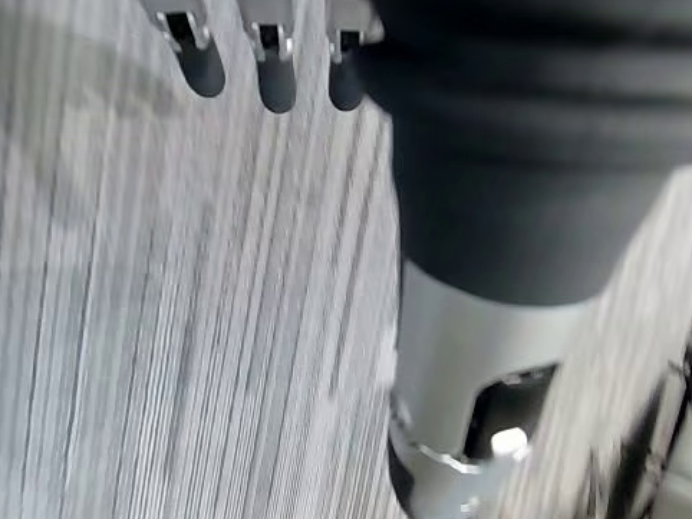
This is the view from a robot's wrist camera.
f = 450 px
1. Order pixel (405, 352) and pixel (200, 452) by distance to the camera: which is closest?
Pixel (405, 352).
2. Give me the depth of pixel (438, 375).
85 millimetres.
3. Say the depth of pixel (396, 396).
97 millimetres.
